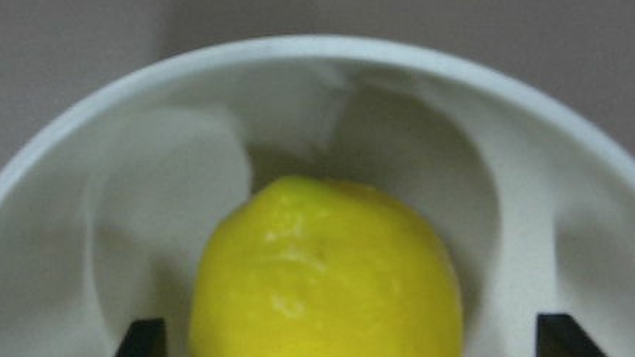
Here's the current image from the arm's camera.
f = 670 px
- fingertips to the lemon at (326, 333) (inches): 0.2 to the left / 0.6 up / 1.1 back
